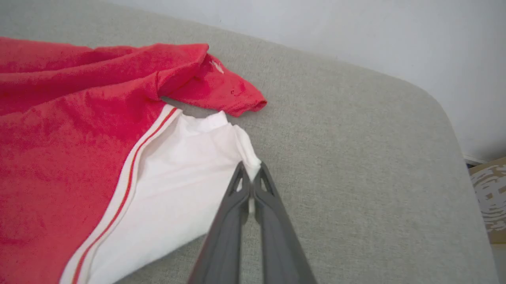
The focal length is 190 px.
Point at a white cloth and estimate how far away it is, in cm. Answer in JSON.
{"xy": [188, 161], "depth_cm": 17.0}
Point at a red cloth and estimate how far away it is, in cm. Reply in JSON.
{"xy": [81, 105], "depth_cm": 17.0}
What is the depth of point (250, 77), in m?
0.26
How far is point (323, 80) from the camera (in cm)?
27.9
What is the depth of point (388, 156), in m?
0.23
